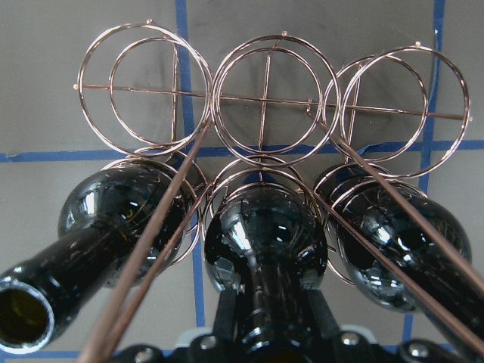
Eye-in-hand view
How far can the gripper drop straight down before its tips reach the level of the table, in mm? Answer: 208 mm
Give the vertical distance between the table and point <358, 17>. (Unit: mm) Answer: 0 mm
